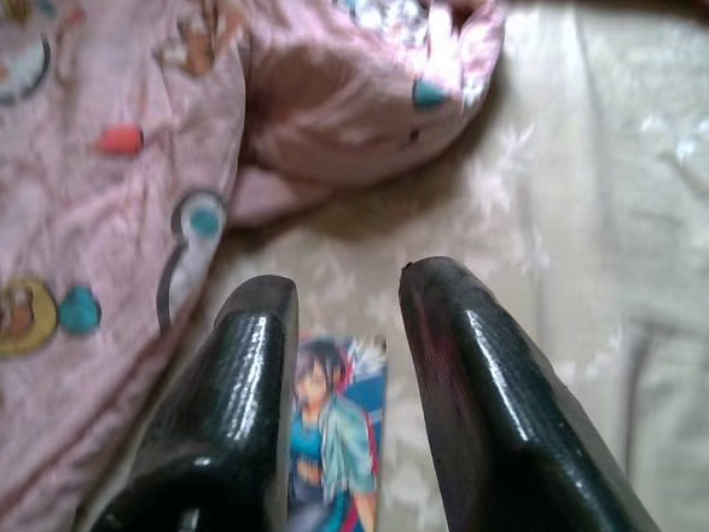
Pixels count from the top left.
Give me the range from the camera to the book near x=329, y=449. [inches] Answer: 13.3
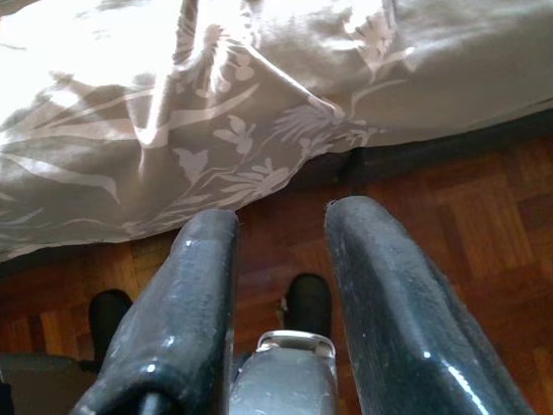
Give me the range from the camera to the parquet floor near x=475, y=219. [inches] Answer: 27.4
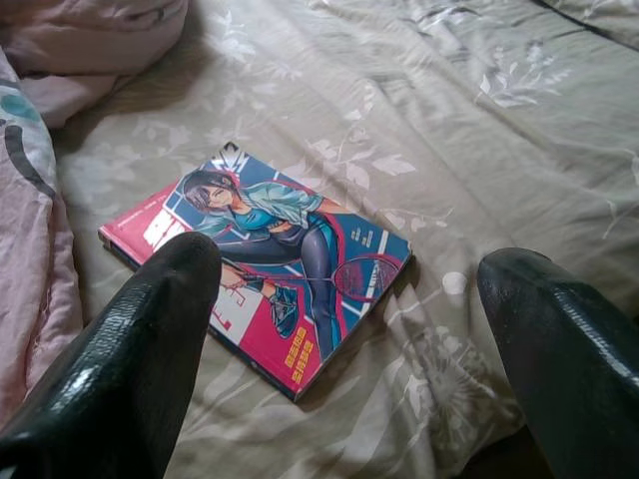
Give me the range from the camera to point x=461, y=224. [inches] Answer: 13.9
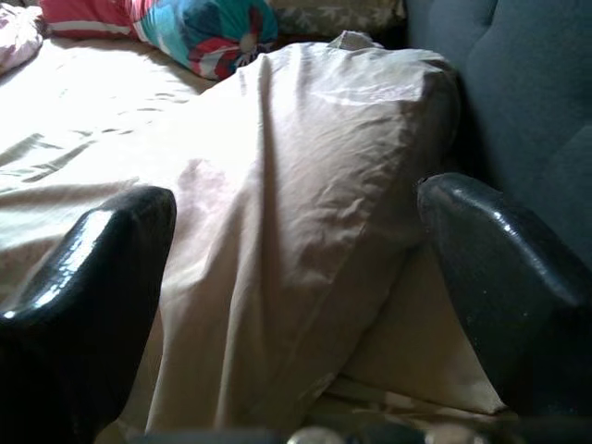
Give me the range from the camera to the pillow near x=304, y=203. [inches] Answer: 11.2
